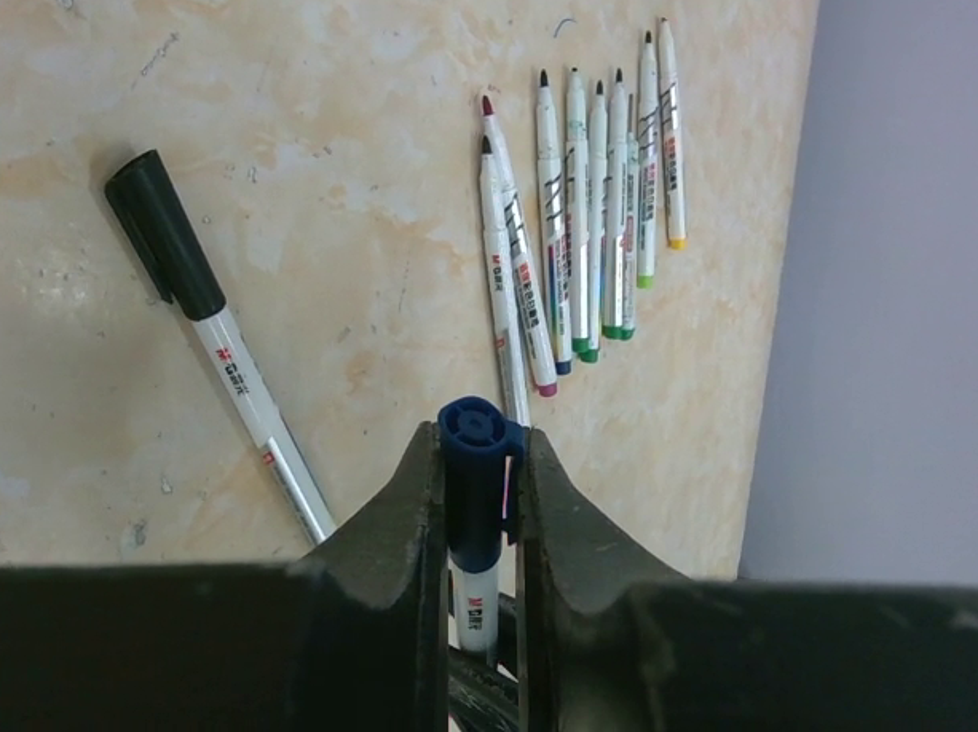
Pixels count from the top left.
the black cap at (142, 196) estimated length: 40 millimetres
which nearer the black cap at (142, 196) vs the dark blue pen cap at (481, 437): the dark blue pen cap
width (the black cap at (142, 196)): 14 millimetres
